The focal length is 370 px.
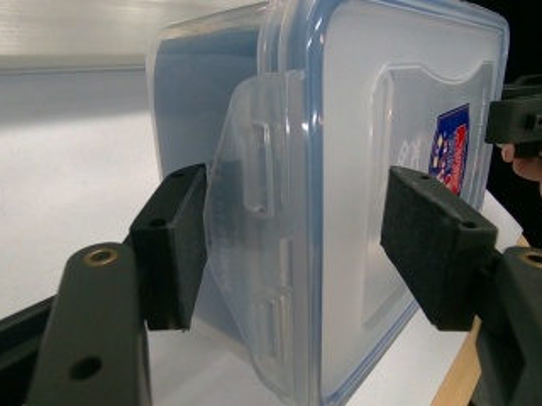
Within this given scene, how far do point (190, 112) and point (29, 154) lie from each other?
0.407 feet

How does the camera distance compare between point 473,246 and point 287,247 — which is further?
point 287,247

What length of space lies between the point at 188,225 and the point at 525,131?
20.1cm

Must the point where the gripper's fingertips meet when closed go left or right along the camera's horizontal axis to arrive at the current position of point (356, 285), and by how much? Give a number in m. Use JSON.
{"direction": "right", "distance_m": 0.027}

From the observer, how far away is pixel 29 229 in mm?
172

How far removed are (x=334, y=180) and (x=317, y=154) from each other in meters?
0.019

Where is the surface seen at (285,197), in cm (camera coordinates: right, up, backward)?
(0.4, 0.2, -9.4)

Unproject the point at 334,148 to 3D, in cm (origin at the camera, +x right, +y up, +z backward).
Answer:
(1.8, 1.6, -10.4)

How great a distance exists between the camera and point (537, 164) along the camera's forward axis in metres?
0.256

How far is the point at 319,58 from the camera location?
8.7 centimetres

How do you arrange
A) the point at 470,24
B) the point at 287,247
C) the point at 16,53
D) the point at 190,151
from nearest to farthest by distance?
1. the point at 287,247
2. the point at 190,151
3. the point at 470,24
4. the point at 16,53

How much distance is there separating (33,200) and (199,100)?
11.8cm

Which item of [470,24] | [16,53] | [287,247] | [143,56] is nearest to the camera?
[287,247]

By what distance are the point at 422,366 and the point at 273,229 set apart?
203 mm

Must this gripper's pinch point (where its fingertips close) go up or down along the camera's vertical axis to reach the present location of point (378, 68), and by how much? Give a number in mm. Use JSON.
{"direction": "up", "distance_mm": 39}

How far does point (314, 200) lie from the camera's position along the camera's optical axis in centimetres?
9.1

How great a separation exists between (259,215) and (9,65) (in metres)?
0.210

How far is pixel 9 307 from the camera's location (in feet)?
0.491

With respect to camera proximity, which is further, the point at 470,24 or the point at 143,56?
the point at 143,56

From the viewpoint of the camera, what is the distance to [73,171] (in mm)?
200

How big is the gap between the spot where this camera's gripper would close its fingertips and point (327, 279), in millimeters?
32

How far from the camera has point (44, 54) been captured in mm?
234

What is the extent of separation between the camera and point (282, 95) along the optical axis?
0.289 feet

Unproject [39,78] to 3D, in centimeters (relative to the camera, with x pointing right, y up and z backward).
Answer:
(-14.2, 7.7, -22.6)

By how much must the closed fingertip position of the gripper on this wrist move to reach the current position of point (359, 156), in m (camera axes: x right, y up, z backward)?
(0.024, 0.011, -0.014)

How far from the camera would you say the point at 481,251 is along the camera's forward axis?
0.250 feet

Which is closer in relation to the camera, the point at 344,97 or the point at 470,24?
the point at 344,97
